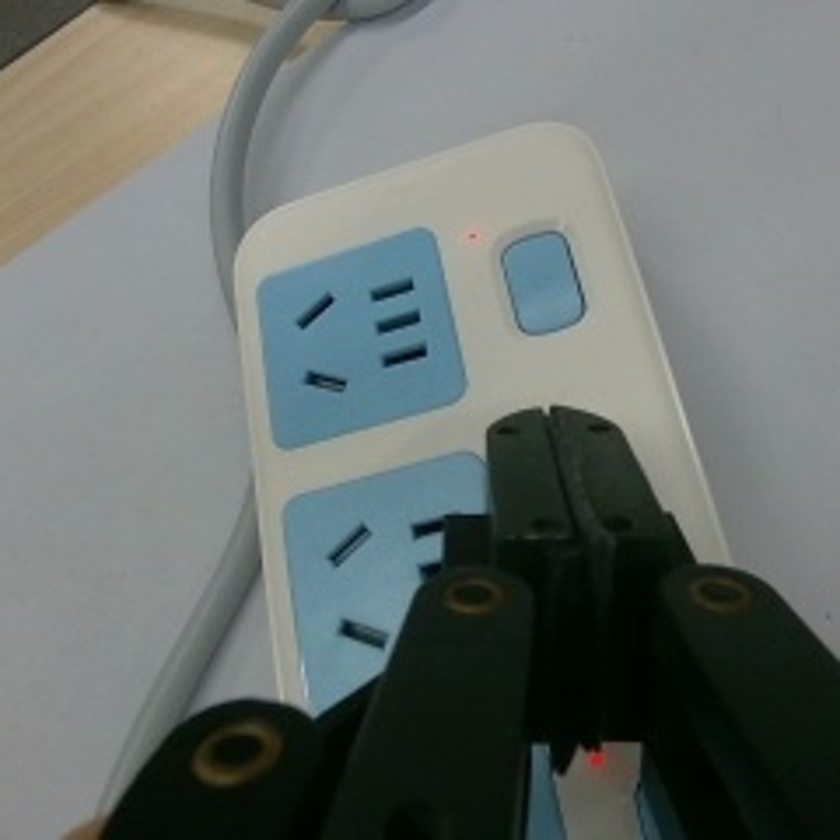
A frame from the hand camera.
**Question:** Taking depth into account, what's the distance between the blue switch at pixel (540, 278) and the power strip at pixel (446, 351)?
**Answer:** 2.0 cm

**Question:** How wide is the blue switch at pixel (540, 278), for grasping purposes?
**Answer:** 1.2 cm

